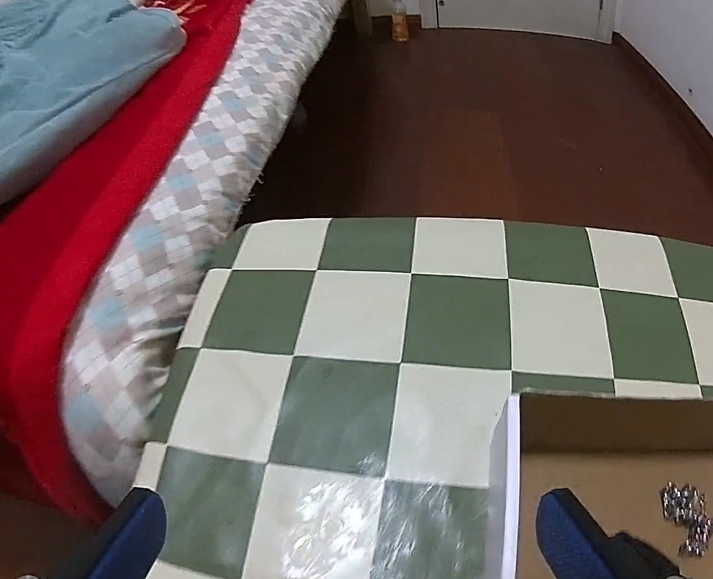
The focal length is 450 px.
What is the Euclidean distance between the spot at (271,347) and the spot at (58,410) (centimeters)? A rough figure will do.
About 19 cm.
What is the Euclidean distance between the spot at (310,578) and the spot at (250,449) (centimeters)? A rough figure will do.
About 9 cm.
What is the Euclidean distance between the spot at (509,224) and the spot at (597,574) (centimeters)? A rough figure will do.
About 33 cm.
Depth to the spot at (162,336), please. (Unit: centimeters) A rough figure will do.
About 36 cm.
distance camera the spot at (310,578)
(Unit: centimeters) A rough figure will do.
About 21 cm.
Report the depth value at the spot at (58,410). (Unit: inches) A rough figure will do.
About 12 in.
